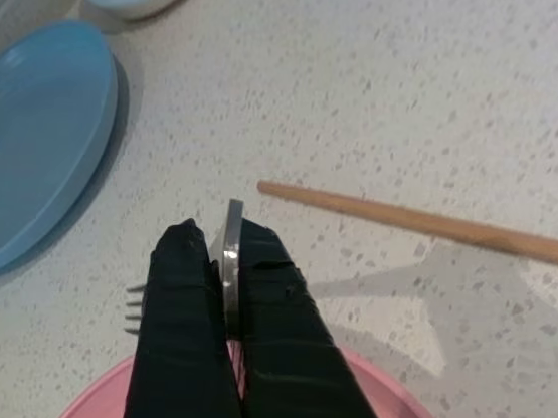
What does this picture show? My dark gripper fingers are over a pale speckled surface with a blue plate, a pink round item, a wooden stick and the tines of a fork in view.
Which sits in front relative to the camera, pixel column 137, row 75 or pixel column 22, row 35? pixel column 137, row 75
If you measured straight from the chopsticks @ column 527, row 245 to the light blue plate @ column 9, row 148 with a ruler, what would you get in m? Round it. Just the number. 0.38
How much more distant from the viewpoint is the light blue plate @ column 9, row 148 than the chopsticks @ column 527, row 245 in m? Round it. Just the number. 0.23
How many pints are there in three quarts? Six pints
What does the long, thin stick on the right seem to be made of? Wood
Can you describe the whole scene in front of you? I'm looking at a pale, speckled countertop, with my two dark fingers reaching in from the bottom and a thin metallic piece between them. A blue plate is at the left, a tapered wooden stick lies at the right, and a pink round dish is partly hidden below my fingers. Fork tines poke out to the left of my fingers, and part of a pale object shows at the top edge.
